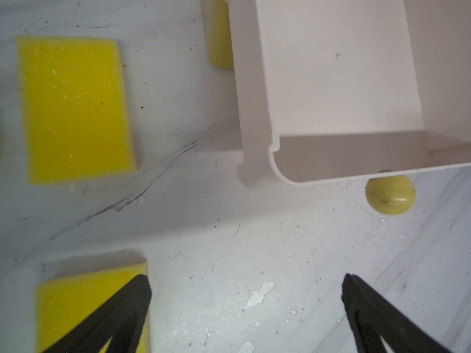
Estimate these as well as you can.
**distance from camera to the yellow sponge? Reply in plain English.**
16.2 cm or so.

**How much length does the yellow sponge have? Reply in plain English.**
around 11.6 cm

